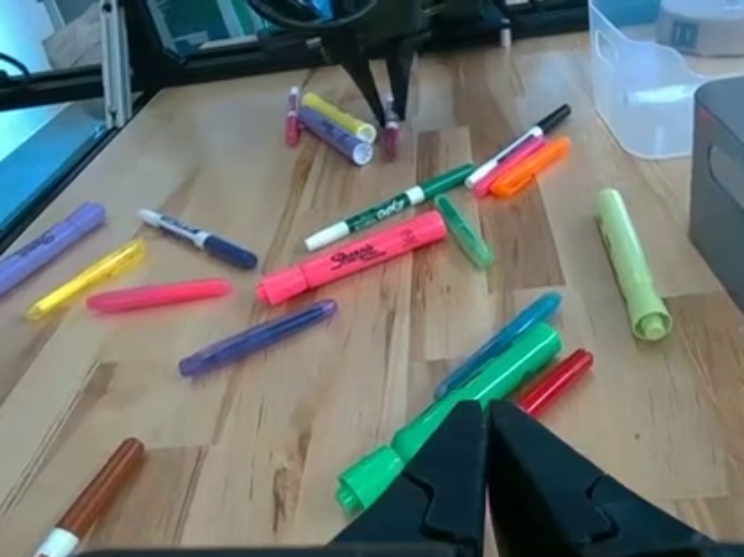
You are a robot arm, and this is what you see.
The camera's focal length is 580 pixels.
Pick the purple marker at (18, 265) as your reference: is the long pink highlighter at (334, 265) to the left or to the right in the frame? right
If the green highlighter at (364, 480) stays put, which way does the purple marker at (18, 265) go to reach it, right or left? right
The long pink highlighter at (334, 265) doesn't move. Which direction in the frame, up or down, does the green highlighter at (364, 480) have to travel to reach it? up
